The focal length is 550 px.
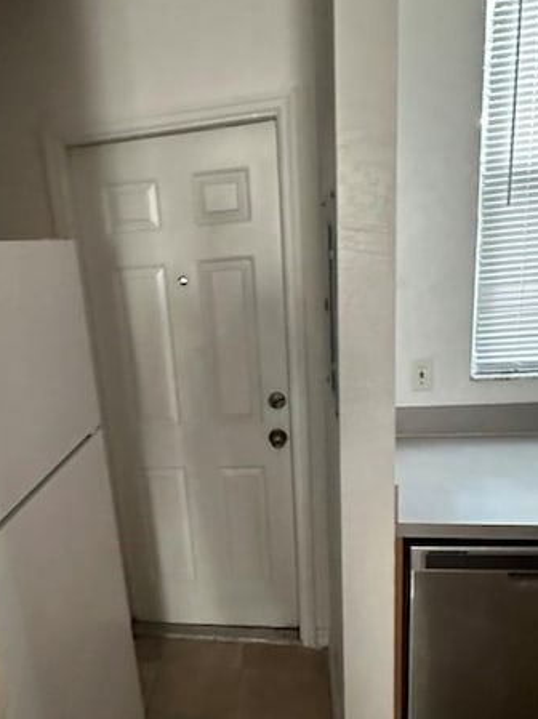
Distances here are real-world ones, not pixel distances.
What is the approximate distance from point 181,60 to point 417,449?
1.51 m

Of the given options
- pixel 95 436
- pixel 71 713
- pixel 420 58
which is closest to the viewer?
pixel 71 713

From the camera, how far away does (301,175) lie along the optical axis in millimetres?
1905

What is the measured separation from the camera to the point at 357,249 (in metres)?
1.21

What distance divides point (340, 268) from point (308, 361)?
2.69ft

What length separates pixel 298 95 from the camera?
1.85 meters

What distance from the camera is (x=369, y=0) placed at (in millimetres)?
1116

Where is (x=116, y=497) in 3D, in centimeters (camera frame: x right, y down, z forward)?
(-65, 58, 219)

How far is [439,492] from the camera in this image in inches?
62.4

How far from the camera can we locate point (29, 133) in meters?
1.91

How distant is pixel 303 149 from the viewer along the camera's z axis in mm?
1888

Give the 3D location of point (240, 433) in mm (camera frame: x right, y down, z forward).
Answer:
(-125, 292, 2115)

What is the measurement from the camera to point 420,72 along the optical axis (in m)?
1.88

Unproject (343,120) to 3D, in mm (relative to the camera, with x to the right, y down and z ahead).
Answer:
(133, -465, 1158)

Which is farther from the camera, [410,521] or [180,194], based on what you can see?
[180,194]

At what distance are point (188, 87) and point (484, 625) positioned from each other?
1813mm

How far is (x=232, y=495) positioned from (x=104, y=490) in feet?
2.74

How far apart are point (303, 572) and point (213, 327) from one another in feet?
3.35

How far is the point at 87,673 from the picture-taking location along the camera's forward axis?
48.0 inches

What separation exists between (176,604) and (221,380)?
102cm

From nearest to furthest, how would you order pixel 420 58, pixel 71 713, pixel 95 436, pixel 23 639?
pixel 23 639 → pixel 71 713 → pixel 95 436 → pixel 420 58

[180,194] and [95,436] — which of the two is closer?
[95,436]
